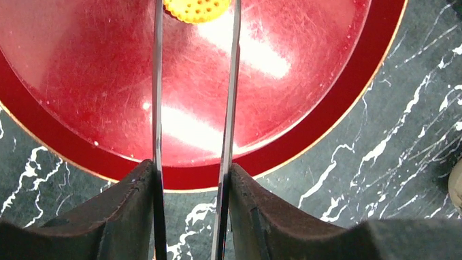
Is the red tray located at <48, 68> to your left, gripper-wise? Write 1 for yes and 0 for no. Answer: 1
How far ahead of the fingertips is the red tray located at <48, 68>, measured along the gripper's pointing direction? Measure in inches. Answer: Around 3.3 inches forward.
